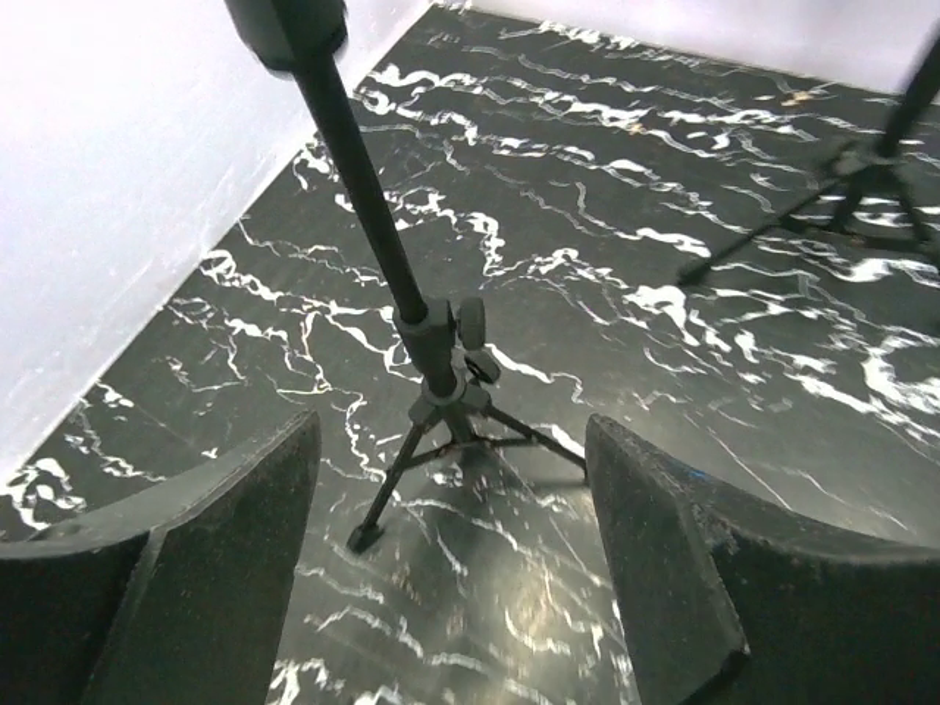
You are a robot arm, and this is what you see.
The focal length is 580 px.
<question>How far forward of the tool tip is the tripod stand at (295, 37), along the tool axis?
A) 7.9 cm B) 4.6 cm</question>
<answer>B</answer>
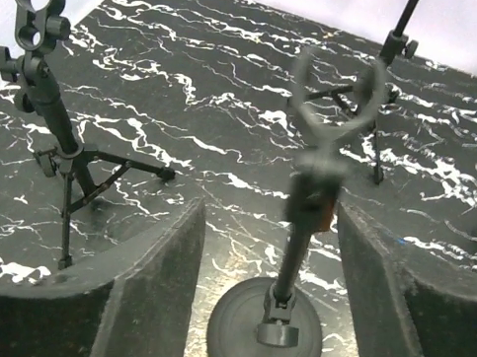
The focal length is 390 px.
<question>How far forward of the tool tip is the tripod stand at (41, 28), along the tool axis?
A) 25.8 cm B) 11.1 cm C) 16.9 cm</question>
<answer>C</answer>
